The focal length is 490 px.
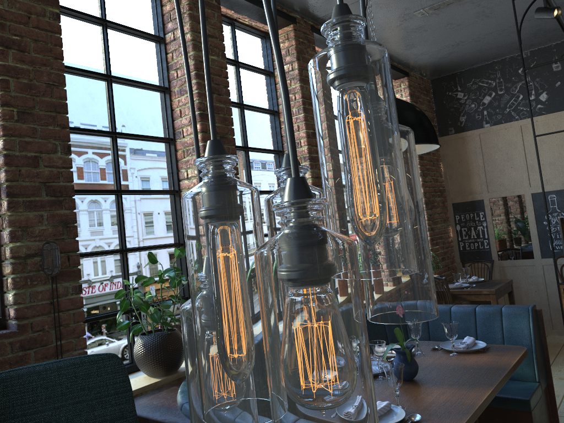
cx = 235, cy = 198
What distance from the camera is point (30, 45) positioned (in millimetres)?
2236

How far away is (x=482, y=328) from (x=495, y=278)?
2.93 meters

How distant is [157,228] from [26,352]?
1.15 m

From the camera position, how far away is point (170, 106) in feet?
10.4

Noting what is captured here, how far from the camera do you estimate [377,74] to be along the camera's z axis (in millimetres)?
442

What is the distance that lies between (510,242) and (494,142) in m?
1.22

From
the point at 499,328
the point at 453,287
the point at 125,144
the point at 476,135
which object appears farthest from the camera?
the point at 476,135

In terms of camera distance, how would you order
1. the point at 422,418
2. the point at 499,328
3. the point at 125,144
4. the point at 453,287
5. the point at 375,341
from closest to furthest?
the point at 422,418
the point at 375,341
the point at 125,144
the point at 499,328
the point at 453,287

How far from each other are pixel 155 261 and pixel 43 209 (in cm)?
81

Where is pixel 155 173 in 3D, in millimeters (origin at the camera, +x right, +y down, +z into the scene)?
(-510, -159, 3056)

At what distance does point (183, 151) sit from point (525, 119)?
4.61 meters

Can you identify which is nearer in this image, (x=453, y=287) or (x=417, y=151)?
(x=417, y=151)

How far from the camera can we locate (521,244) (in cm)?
577

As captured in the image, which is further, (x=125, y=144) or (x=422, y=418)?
(x=125, y=144)

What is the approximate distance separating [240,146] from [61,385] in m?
2.25

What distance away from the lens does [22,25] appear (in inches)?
87.2

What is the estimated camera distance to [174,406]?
2.15 metres

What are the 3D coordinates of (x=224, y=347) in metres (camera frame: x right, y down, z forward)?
(-0.01, 0.13, 0.44)

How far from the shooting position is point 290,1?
152 inches

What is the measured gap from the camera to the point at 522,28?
5017 mm

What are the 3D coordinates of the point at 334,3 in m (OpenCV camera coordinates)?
(0.80, -1.61, 3.99)

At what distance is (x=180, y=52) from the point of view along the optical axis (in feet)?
10.2

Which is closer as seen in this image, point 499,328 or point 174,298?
point 174,298
